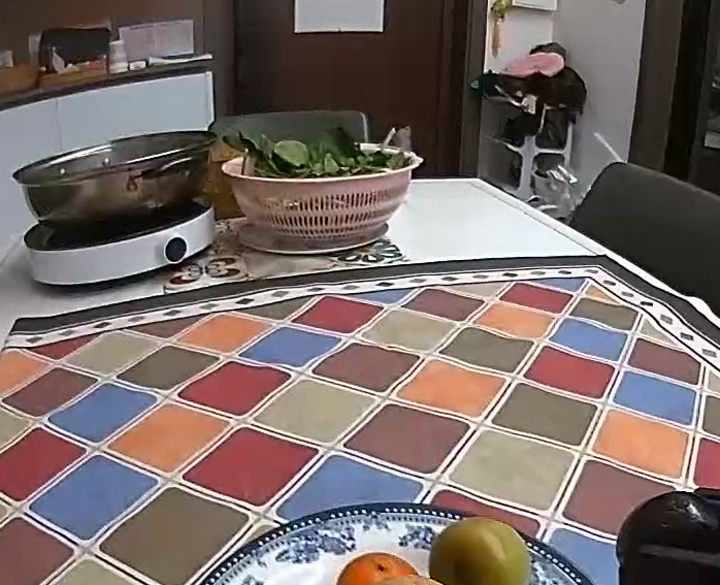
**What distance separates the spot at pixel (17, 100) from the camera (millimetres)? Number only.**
1625

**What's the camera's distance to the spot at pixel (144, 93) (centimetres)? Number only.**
173.8

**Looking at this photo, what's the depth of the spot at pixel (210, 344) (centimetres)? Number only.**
56.3

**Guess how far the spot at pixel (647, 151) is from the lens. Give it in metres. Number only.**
1.850

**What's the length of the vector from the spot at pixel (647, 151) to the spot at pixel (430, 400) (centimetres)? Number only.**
171.3

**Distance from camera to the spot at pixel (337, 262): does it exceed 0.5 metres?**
yes

